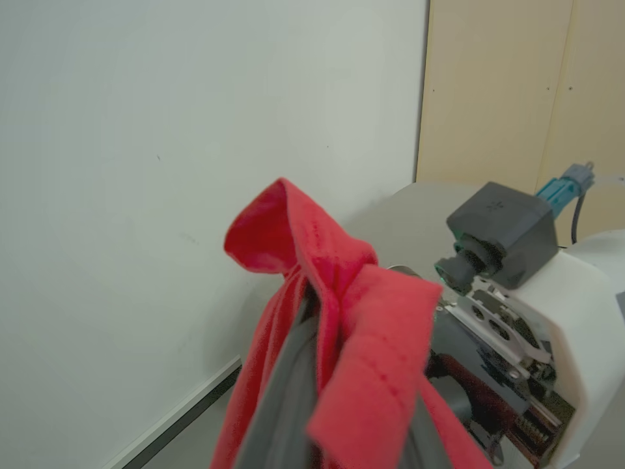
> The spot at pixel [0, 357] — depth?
That's 44 cm.
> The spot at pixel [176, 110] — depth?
That's 60 cm.
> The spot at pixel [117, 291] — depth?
That's 56 cm.
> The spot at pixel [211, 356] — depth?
That's 76 cm.
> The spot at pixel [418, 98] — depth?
That's 158 cm.
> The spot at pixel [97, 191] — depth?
That's 51 cm.
